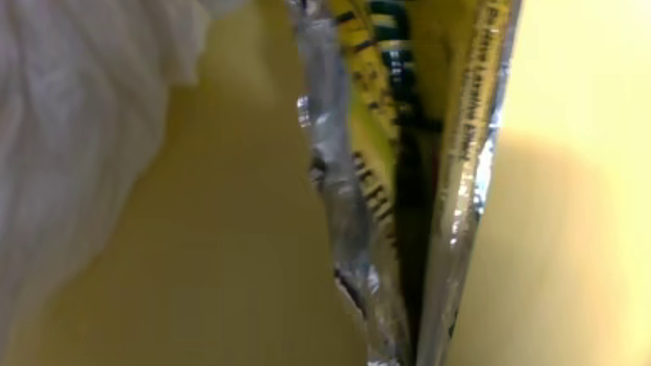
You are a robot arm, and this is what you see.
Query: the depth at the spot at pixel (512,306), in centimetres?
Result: 9.8 cm.
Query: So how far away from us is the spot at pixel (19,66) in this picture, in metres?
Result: 0.100 m.
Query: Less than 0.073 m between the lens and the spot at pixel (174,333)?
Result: No.
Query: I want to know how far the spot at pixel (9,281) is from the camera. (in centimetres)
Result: 10.3 cm.
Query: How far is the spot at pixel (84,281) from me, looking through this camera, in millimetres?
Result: 106 mm.
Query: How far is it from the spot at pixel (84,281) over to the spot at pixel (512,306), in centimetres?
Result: 7.9 cm.
